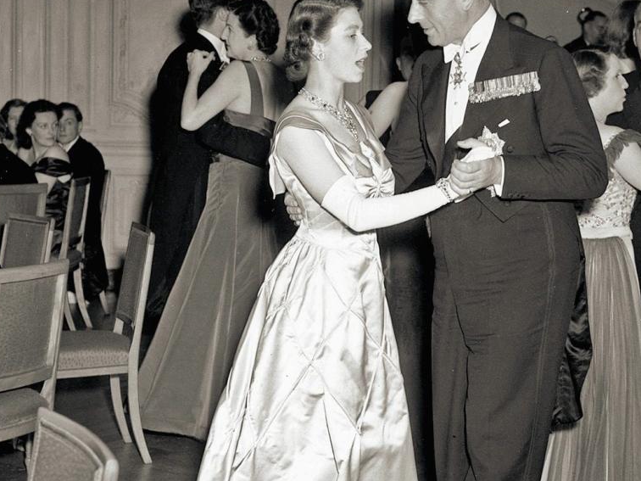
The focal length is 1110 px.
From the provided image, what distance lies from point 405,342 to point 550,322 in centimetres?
157

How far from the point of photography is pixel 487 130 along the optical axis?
2494 mm

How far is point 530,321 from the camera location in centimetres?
253

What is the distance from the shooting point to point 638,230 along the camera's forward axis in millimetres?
3613

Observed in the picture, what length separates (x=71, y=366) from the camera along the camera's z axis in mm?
4095

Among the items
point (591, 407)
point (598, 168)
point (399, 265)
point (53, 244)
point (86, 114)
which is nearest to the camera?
point (598, 168)

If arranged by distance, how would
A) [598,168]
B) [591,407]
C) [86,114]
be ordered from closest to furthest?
[598,168] → [591,407] → [86,114]

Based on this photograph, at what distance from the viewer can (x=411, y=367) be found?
4.00 meters

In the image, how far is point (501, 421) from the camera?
8.34 feet

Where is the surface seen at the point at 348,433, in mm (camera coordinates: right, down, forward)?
(67, 458, 2623)

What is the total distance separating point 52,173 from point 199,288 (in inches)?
95.6

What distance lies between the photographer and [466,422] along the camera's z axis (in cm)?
257

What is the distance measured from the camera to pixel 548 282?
99.6 inches

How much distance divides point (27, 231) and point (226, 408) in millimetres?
2059

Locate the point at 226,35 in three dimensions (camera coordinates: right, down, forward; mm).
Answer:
(-356, -779, 4216)

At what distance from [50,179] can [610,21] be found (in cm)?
337

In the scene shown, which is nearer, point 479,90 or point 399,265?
point 479,90

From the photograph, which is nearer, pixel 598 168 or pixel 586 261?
pixel 598 168

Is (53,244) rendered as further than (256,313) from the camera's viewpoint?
Yes

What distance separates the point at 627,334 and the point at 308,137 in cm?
121

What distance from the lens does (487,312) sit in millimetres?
2541

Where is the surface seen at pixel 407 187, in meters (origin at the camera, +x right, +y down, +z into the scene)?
(0.23, -0.14, 2.93)

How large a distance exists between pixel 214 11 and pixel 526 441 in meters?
2.92
